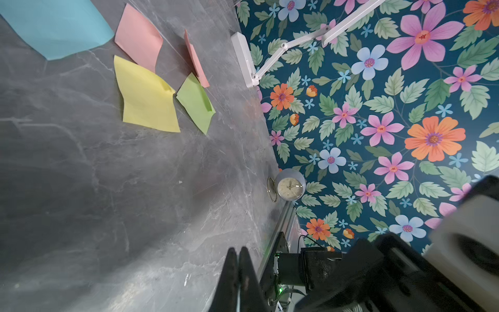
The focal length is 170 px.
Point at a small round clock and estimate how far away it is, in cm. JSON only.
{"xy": [290, 184], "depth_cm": 49.7}
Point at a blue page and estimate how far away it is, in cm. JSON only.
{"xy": [63, 27], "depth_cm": 15.6}
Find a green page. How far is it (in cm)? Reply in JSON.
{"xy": [193, 99], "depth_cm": 29.2}
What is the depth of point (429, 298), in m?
0.109
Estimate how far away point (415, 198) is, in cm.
54.4
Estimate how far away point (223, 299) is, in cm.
6.3
